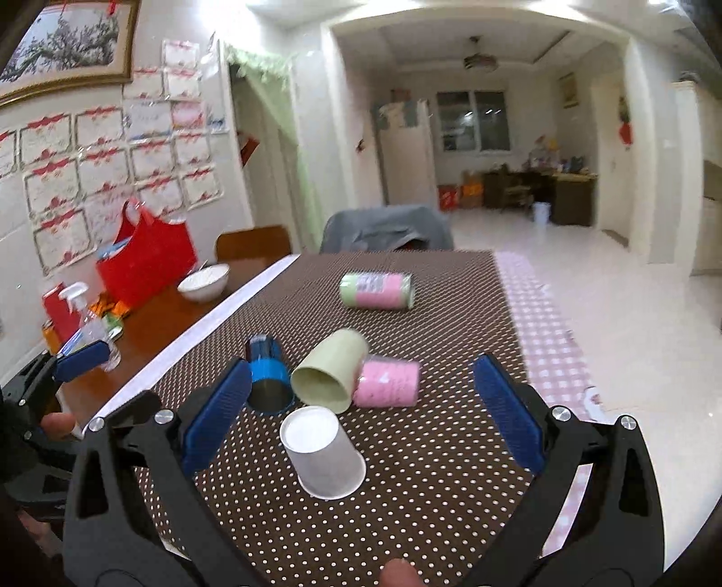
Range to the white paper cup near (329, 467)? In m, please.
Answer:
Around 0.198 metres.
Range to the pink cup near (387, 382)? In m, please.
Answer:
Around 0.296 metres.
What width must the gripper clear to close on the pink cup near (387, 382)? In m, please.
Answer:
I'd estimate 0.067 metres.
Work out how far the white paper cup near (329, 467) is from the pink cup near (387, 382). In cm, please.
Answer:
12.2 centimetres or so.
